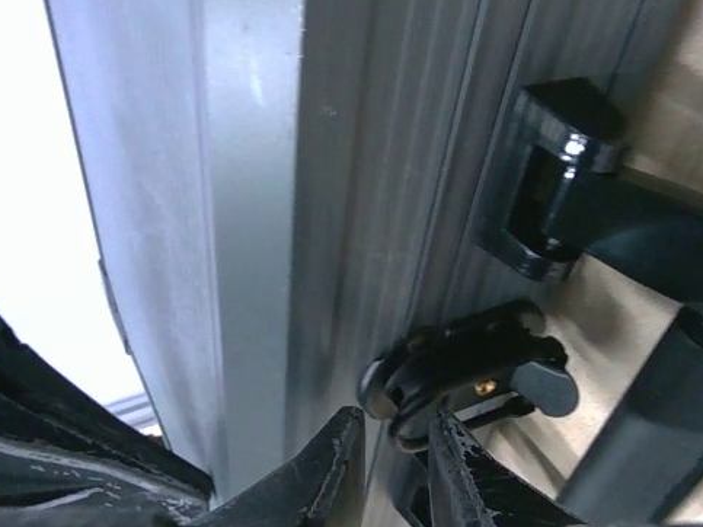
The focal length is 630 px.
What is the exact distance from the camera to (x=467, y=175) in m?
0.120

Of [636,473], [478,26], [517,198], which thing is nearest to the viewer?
[478,26]

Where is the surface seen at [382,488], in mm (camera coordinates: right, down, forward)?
(10, 72, 197)

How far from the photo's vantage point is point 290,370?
0.132 meters

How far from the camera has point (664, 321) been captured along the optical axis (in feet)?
0.482

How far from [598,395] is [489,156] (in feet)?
0.299

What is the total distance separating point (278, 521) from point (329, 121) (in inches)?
2.24

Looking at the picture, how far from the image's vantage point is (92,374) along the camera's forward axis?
77.5 centimetres

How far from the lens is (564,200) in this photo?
11.6 centimetres

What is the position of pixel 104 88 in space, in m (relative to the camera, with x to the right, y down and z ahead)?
(-0.070, -0.049, 0.188)

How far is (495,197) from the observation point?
126 millimetres

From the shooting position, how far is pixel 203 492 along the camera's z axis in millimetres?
209

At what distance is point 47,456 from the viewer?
0.585ft

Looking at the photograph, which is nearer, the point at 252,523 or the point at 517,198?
the point at 252,523

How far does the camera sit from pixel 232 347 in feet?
0.439

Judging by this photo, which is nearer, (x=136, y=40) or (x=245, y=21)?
(x=245, y=21)

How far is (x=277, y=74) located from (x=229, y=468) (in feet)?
0.383

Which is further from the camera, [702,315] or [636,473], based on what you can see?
[636,473]

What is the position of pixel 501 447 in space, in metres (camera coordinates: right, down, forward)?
(0.055, 0.068, 0.224)

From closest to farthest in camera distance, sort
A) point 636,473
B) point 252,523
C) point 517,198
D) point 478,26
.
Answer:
point 252,523
point 478,26
point 517,198
point 636,473

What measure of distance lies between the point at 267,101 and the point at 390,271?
0.149ft

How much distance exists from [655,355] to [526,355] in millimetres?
35

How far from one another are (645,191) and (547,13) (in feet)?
0.112
